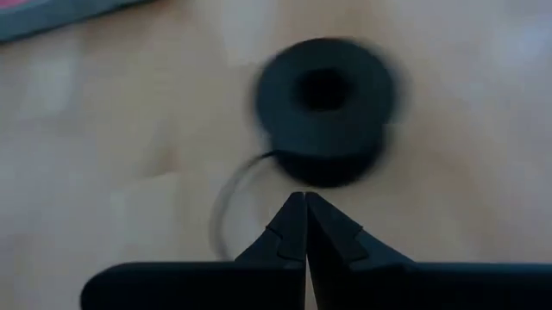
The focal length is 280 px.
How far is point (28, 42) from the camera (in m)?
0.252
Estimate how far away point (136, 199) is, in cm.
15.8
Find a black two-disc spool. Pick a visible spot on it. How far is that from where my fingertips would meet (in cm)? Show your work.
Where the fingertips would meet: pixel (306, 204), depth ~ 10.9 cm
Black two-disc spool: pixel (324, 99), depth ~ 14.6 cm
Ahead = object depth - fingertip depth = 14.6 - 10.9 = 3.7 cm
Right of the fingertips ~ 1.3 cm
Down from the fingertips ~ -4.8 cm
Total distance = sqrt(ahead**2 + right**2 + down**2) = sqrt(3.7**2 + 1.3**2 + (-4.8)**2) = 6.2 cm
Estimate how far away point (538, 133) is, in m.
0.134
